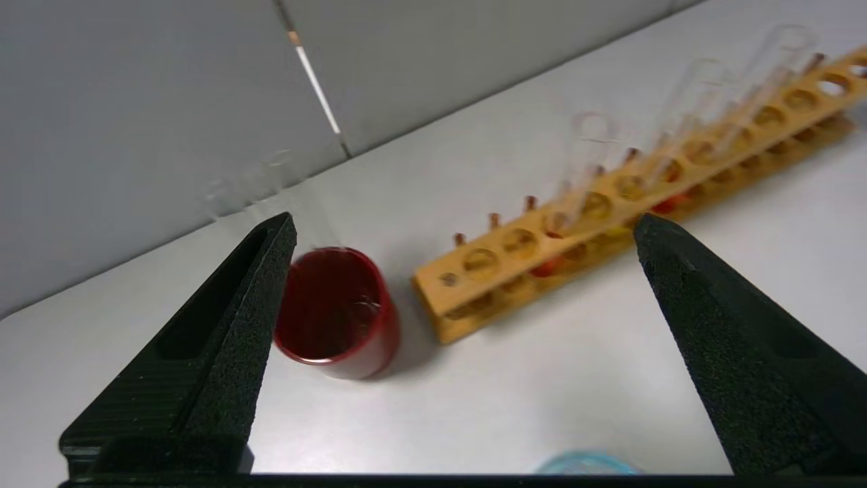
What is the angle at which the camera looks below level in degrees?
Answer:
62°.
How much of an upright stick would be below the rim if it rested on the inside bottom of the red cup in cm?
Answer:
8.4 cm.
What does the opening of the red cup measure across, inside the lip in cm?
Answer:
7.4 cm.
